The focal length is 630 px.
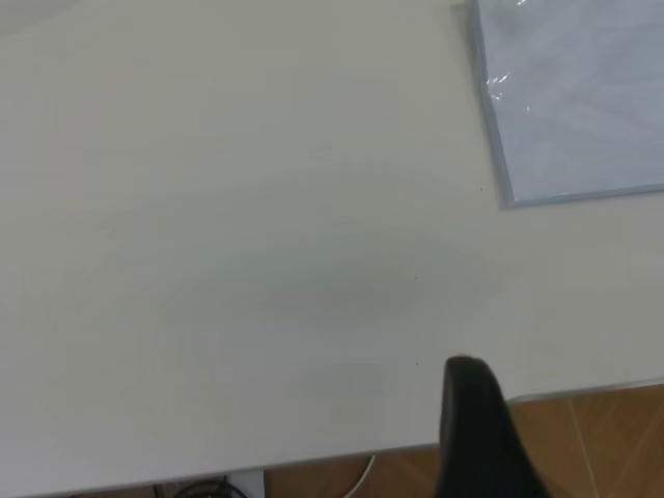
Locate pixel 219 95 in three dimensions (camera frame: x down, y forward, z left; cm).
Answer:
(-14.7, 58.3, 10.9)

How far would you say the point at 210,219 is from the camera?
21.07 inches

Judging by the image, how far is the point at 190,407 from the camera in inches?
18.65

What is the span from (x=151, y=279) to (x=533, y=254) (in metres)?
0.309

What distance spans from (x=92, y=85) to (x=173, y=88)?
75 millimetres

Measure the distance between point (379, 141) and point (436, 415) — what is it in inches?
9.48

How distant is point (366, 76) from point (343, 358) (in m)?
0.267

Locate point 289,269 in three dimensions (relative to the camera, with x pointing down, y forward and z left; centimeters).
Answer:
(1.0, 51.7, 4.0)

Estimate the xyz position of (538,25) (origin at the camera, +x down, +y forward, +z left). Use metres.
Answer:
(-0.216, 0.597, -0.186)

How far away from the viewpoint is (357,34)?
0.608m

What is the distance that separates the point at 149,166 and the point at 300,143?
5.21 inches

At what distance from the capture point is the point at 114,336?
1.632ft

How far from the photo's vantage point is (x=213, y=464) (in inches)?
17.97

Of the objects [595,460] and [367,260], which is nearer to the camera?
[367,260]

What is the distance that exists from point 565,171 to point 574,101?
0.073 metres

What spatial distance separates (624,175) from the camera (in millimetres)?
537

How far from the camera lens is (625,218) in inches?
20.68

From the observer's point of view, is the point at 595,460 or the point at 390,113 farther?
the point at 595,460

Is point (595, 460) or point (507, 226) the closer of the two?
point (507, 226)

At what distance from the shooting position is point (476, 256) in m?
0.516

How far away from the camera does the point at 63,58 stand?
1.984 ft
